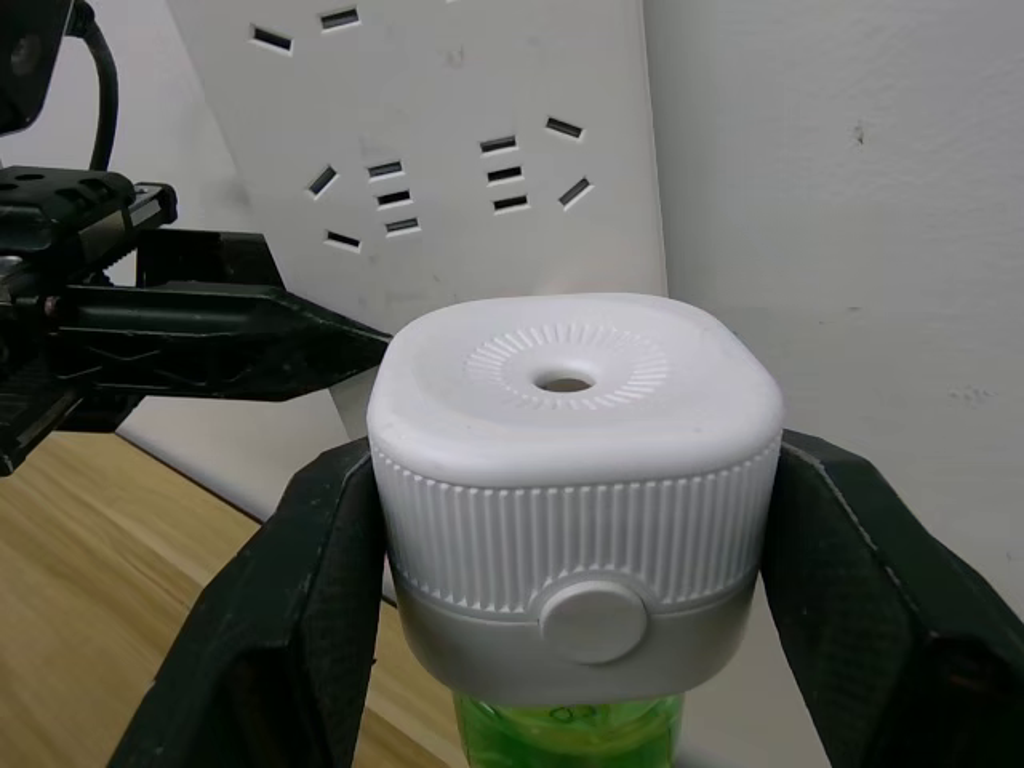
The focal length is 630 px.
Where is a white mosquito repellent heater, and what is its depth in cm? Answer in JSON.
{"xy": [576, 432], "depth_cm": 7.2}
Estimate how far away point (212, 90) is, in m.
0.111
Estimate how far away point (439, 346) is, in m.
0.100
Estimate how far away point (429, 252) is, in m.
0.129
